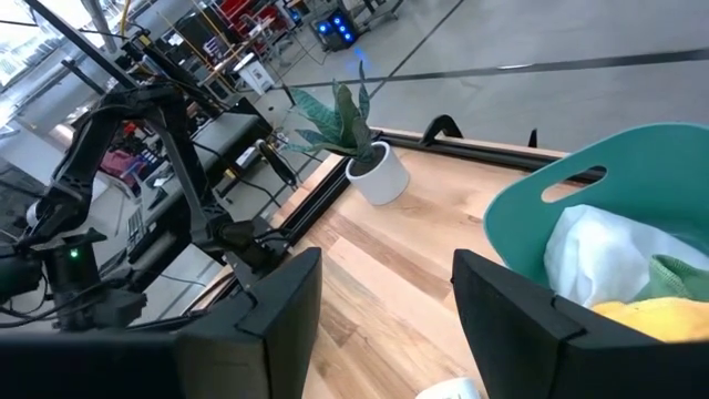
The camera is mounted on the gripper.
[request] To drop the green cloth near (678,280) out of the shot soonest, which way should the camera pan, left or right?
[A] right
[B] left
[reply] B
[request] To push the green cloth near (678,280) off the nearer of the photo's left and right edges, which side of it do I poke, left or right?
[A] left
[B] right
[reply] A
